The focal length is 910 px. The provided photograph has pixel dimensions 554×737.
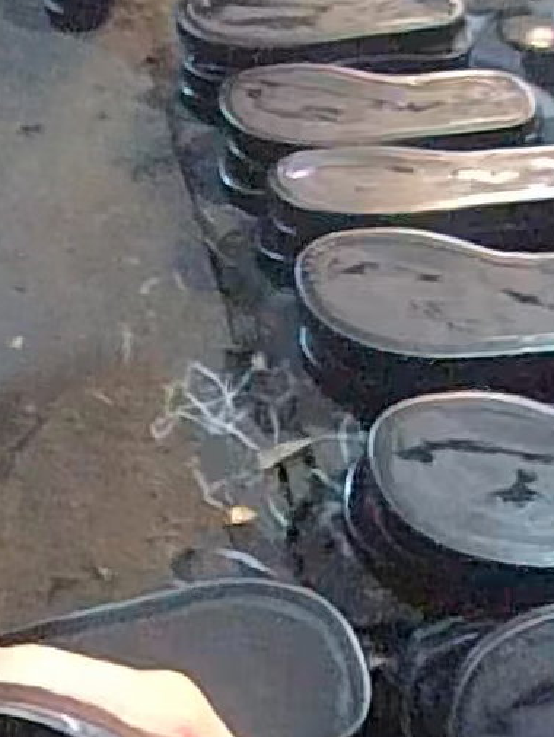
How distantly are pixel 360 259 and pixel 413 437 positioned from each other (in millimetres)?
121

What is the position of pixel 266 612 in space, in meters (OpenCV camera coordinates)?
(-0.006, 0.128, 0.513)

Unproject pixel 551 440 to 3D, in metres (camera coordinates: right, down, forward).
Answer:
(0.151, 0.037, 0.511)

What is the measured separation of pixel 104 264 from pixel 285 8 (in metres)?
0.273

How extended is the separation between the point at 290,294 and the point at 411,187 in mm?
114

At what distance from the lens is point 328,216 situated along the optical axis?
0.601m

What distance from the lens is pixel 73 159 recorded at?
74.1 centimetres

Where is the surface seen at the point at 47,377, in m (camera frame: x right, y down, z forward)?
(-0.157, 0.004, 0.629)

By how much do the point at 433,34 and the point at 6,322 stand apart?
0.418 meters

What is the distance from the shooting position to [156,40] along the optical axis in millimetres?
815

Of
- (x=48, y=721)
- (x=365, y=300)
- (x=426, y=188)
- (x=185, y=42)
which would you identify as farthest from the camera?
(x=185, y=42)

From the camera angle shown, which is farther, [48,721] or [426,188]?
[426,188]

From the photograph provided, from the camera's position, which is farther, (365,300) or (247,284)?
(247,284)

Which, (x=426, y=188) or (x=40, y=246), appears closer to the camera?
(x=426, y=188)

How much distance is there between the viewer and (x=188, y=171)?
73.2 cm

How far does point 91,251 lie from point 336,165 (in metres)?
0.196

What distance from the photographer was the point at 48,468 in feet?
1.946

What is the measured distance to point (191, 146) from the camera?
2.451ft

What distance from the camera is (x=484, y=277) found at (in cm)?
56.4

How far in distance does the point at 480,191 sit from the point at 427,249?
6.6cm

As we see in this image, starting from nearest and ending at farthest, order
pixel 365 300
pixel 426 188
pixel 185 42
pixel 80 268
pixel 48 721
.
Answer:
pixel 48 721 → pixel 365 300 → pixel 426 188 → pixel 80 268 → pixel 185 42

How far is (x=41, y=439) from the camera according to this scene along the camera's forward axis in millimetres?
605

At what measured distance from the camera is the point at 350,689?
1.612ft
